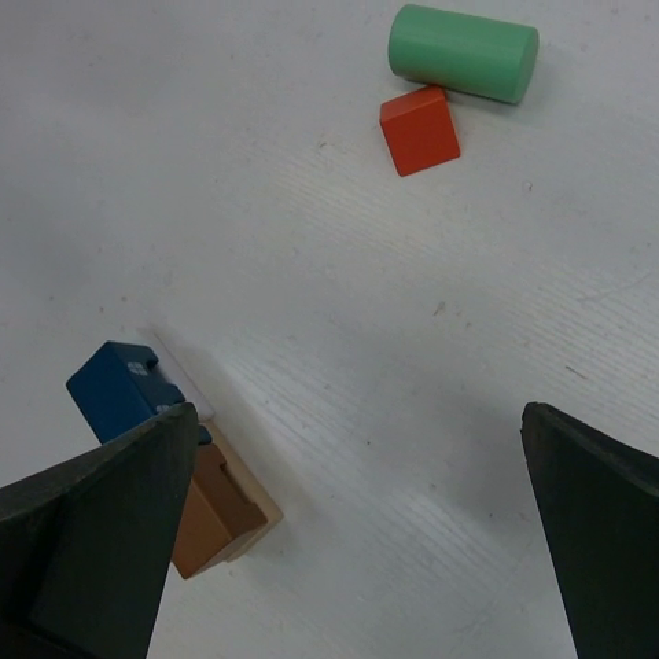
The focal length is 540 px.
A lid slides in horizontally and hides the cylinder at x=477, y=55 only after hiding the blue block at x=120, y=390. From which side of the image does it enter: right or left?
left
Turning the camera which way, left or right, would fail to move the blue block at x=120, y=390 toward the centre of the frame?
right
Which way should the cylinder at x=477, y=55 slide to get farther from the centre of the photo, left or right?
right
